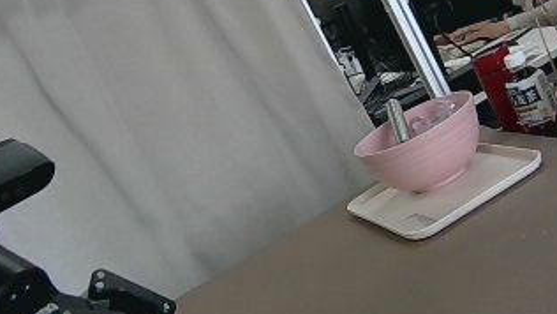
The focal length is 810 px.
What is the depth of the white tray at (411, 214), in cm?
117.4
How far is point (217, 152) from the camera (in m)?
1.952
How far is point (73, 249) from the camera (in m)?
1.887
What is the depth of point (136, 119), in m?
1.924
